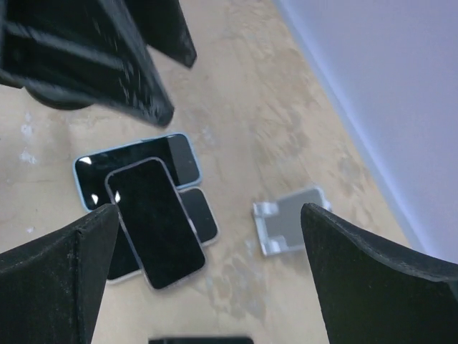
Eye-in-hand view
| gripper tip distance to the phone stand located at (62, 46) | 3.8 inches |
